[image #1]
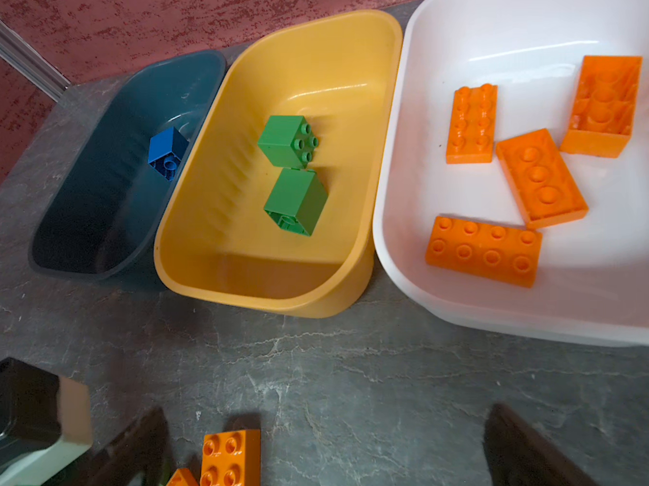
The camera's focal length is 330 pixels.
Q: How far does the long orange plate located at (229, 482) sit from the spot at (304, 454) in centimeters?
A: roughly 4.7 centimetres
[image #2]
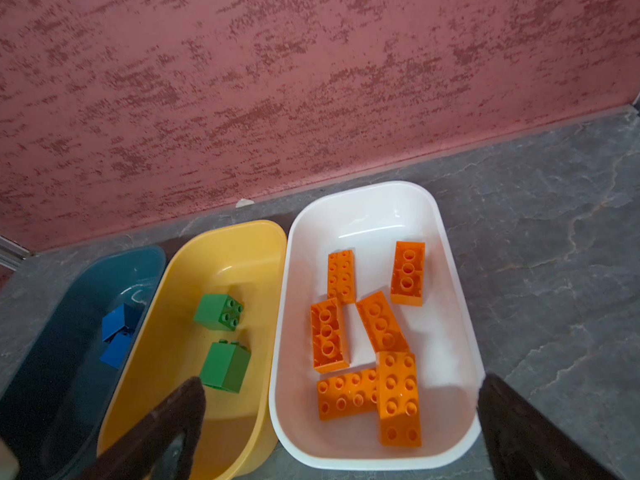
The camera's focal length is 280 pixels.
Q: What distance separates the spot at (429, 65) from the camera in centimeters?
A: Roughly 33.8 centimetres from the viewpoint.
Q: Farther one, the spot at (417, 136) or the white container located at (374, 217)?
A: The spot at (417, 136) is the more distant one.
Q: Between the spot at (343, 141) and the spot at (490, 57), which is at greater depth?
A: It's the spot at (343, 141).
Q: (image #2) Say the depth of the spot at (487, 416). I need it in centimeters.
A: I'd estimate 8.7 centimetres.
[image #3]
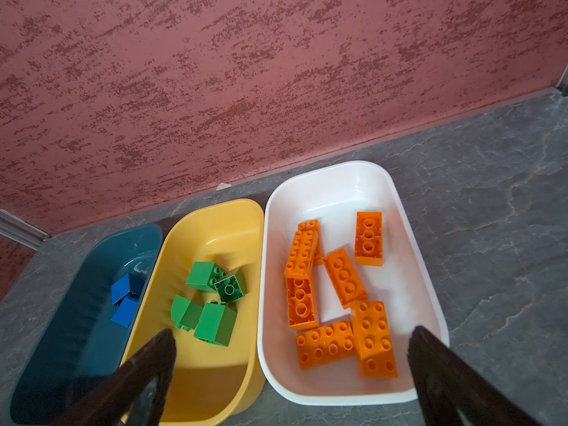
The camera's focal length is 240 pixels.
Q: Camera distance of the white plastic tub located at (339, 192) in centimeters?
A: It's about 35.0 centimetres away.
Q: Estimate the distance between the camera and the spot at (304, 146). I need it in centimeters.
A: 46.1 centimetres from the camera.
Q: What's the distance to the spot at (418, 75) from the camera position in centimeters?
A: 36.1 centimetres or so.
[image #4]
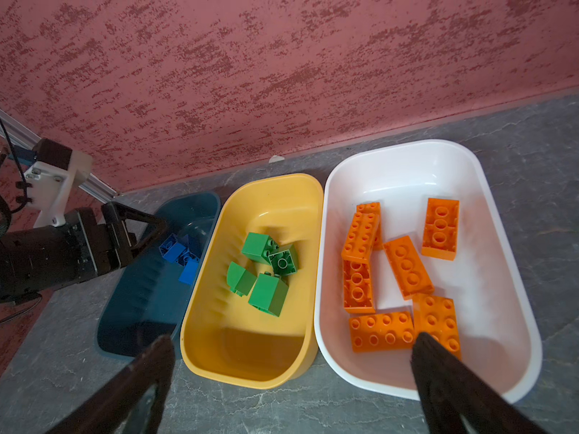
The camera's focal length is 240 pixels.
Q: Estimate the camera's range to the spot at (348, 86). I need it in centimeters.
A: 38.0 centimetres, roughly.
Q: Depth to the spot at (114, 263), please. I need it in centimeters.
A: 26.9 centimetres, roughly.
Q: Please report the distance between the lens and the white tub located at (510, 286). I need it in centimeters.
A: It's 19.2 centimetres away.
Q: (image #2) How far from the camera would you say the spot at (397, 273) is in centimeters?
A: The spot at (397, 273) sits about 30.0 centimetres away.
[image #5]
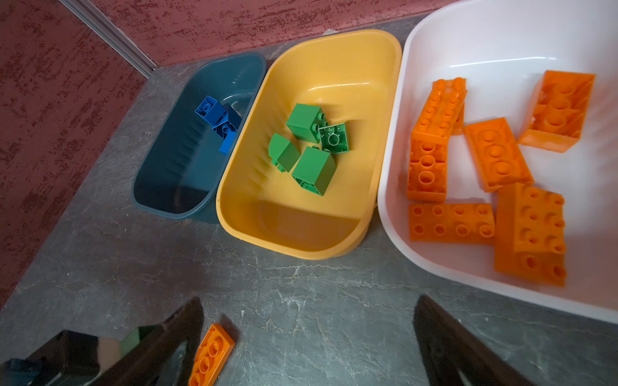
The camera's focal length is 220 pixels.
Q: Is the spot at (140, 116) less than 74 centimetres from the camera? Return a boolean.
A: true
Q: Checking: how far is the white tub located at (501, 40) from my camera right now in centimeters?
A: Estimated at 22.0 centimetres.
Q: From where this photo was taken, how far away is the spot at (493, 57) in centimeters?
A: Somewhere near 23.2 centimetres.
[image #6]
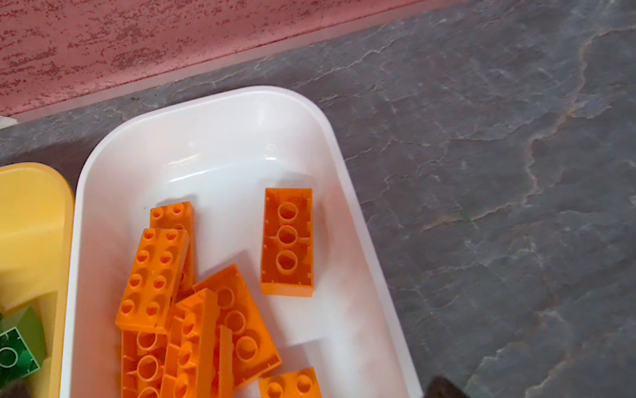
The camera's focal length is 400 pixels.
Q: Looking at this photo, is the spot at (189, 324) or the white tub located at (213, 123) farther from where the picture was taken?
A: It's the white tub located at (213, 123).
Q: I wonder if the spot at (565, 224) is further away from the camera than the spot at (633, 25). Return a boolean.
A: false
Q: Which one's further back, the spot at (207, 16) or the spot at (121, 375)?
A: The spot at (207, 16) lies farther out.
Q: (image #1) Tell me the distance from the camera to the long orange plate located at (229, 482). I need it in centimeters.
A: 19.6 centimetres from the camera.
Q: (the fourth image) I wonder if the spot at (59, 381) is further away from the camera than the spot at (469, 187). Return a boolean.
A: true
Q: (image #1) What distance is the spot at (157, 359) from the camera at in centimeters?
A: It's 27.7 centimetres away.
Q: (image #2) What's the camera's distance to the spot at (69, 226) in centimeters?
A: It's roughly 61.5 centimetres from the lens.
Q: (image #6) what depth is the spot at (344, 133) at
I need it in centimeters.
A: That's 32.5 centimetres.
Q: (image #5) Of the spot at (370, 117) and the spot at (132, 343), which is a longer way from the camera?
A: My answer is the spot at (370, 117).
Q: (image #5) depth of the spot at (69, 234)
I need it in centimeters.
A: Looks like 43.9 centimetres.
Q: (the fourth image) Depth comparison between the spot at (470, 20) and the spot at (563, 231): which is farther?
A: The spot at (470, 20) is deeper.
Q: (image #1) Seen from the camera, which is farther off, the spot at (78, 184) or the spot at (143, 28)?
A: The spot at (143, 28), by depth.
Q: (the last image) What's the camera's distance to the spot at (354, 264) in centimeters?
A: Looks like 23.0 centimetres.
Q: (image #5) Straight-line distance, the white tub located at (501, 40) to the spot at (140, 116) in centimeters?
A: Somewhere around 67.9 centimetres.
